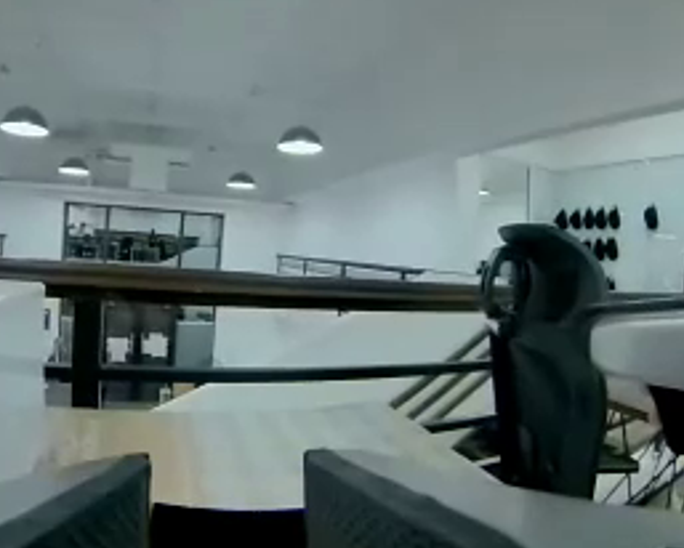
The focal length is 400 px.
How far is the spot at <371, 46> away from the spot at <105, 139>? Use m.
4.088m
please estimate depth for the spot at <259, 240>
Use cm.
755.4cm
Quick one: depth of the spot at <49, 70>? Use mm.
3439mm
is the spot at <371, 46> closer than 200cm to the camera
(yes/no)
no
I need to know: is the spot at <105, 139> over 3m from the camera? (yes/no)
yes
